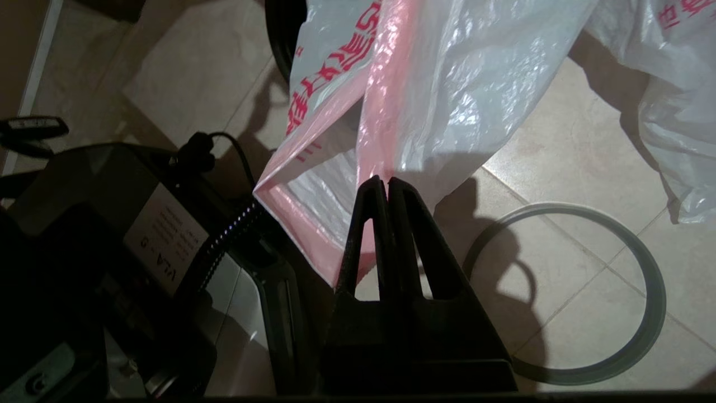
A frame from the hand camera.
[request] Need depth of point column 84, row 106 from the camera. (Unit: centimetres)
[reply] About 77.8 centimetres
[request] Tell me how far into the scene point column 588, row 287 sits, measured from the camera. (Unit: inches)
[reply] About 19.3 inches
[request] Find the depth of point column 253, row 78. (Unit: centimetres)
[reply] About 63.4 centimetres
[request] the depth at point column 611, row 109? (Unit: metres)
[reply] About 0.470 metres
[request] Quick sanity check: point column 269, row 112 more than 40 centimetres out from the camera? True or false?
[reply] True
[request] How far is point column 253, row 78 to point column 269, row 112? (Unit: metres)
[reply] About 0.070 metres
